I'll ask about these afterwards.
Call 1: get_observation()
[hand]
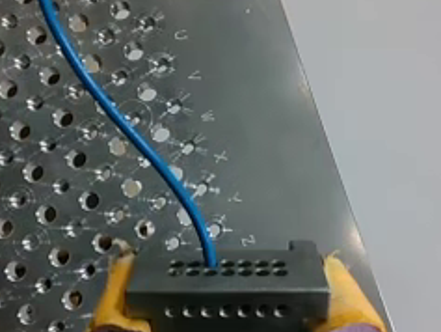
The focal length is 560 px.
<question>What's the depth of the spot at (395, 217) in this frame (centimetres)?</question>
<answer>26.4 centimeters</answer>
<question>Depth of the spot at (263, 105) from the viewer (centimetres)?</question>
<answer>26.1 centimeters</answer>
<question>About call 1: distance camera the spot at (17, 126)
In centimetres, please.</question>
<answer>25.8 centimeters</answer>
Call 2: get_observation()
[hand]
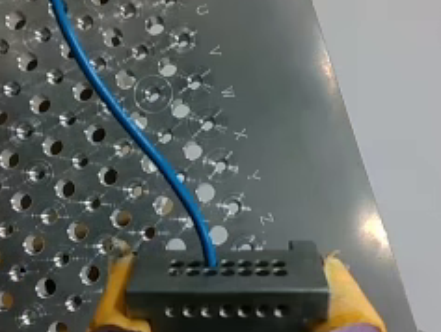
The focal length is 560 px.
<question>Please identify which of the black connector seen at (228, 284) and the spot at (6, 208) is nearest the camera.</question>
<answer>The black connector seen at (228, 284)</answer>
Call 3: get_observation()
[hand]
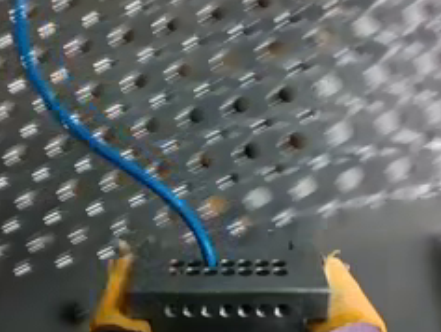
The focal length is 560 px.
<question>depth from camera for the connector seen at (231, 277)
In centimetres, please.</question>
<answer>11.1 centimeters</answer>
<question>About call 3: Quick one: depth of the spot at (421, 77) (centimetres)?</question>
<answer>22.8 centimeters</answer>
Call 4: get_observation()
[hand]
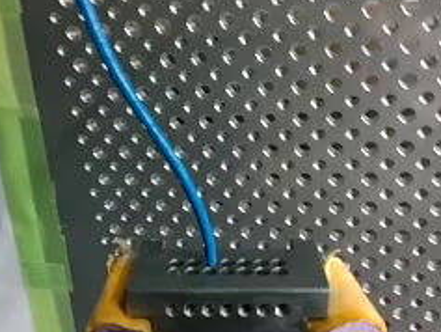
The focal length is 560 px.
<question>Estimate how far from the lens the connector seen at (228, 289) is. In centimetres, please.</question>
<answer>10.9 centimeters</answer>
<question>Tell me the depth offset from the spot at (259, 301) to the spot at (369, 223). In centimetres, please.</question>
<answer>24.7 centimeters</answer>
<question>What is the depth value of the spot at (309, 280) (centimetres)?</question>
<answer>11.2 centimeters</answer>
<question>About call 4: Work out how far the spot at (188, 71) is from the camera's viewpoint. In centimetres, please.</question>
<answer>34.8 centimeters</answer>
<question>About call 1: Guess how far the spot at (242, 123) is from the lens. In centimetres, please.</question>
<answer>26.0 centimeters</answer>
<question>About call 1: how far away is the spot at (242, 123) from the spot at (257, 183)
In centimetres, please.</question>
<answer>2.8 centimeters</answer>
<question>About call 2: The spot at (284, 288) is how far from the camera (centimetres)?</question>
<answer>10.6 centimeters</answer>
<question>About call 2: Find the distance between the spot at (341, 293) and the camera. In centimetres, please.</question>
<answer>11.3 centimeters</answer>
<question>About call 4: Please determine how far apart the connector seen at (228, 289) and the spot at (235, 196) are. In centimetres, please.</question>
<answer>26.4 centimeters</answer>
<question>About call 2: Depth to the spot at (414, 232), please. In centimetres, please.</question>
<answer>26.1 centimeters</answer>
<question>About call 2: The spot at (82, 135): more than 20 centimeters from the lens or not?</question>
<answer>Yes</answer>
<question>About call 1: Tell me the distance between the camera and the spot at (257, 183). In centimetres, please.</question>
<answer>25.6 centimeters</answer>
